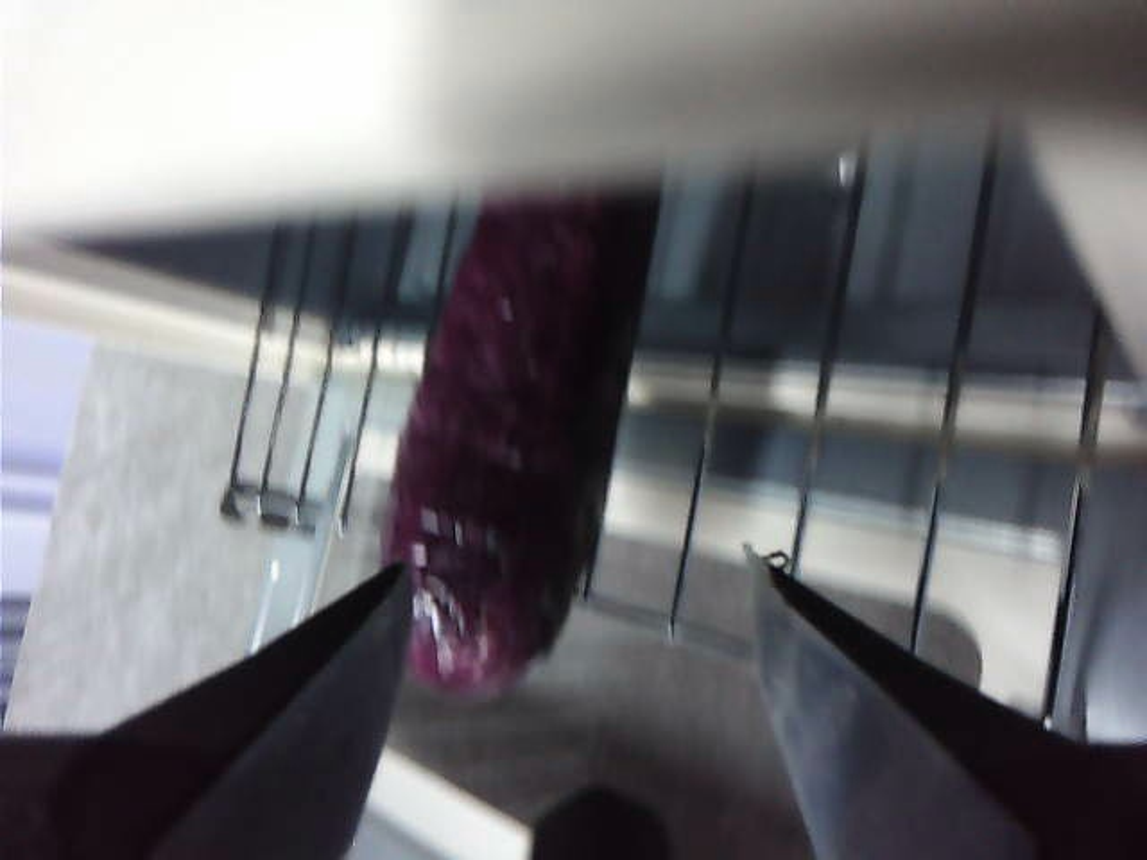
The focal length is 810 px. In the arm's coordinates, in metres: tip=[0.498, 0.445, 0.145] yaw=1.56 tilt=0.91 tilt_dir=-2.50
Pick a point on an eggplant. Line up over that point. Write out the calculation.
Eggplant: pixel (511, 468)
Spot straight below the gripper: (839, 625)
Offset right in the image ≈ -0.020 m
Offset up in the image ≈ 0.023 m
Image right, in the arm's axes = (cos(yaw), sin(yaw)) = (cos(1.56), sin(1.56)) = (0.011, 1.000)
Image up, in the arm's axes = (-sin(yaw), cos(yaw)) = (-1.000, 0.011)
Move = offset right · image right + offset up · image up = -0.020 · (0.011, 1.000) + 0.023 · (-1.000, 0.011) = (-0.023, -0.020) m
New position = tip + move = (0.498, 0.445) + (-0.023, -0.020) = (0.475, 0.425) m
Length of the move = √((-0.023)² + (-0.020)²) = 0.030 m
Lined up already (within 0.02 m)? 0.030 ≥ 0.02, so no
